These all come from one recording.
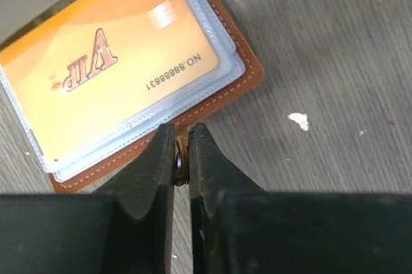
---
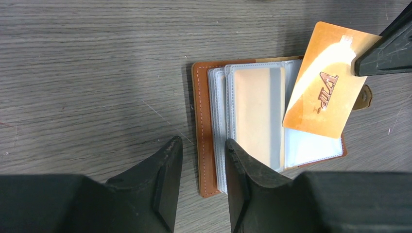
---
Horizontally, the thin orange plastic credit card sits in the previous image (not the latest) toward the left.
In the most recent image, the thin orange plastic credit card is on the right.
